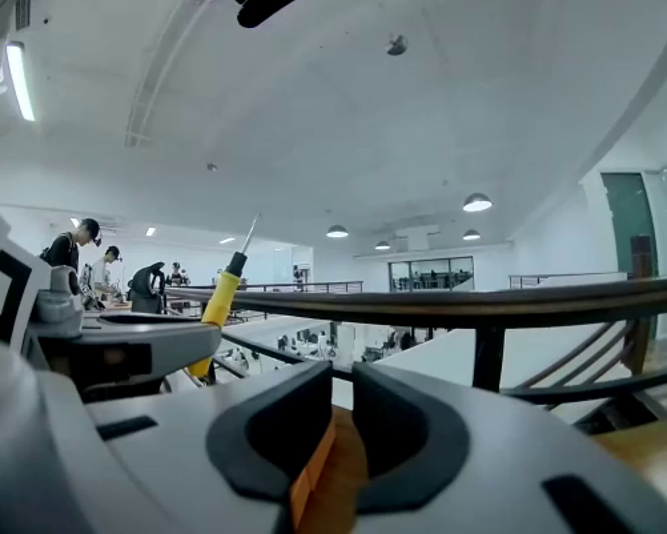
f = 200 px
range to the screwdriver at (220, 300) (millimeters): 153
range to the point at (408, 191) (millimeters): 3901
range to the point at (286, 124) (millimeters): 2412
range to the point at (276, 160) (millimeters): 3086
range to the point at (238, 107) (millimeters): 2032
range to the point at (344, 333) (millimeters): 5985
